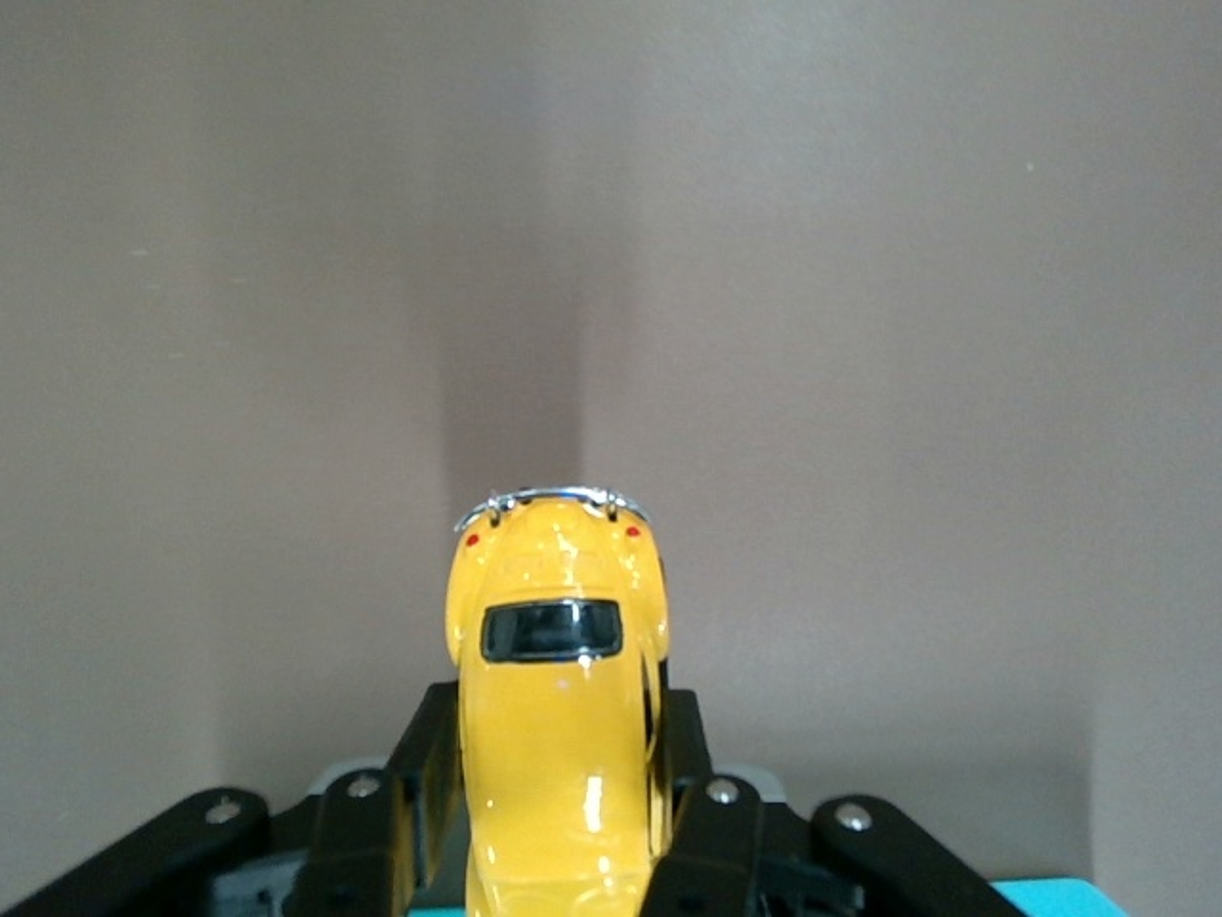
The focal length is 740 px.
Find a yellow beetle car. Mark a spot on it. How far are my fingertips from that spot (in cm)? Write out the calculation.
Where the fingertips would meet: pixel (566, 730), depth ~ 16.4 cm
Yellow beetle car: pixel (558, 631), depth ~ 13.7 cm
Ahead = object depth - fingertip depth = 13.7 - 16.4 = -2.7 cm
Right of the fingertips ~ 0.0 cm
Down from the fingertips ~ -2.8 cm
Straight-line distance = sqrt(ahead**2 + right**2 + down**2) = sqrt((-2.7)**2 + 0.0**2 + (-2.8)**2) = 3.9 cm
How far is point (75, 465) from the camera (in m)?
0.264
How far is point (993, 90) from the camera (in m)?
0.248
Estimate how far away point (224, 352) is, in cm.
25.9
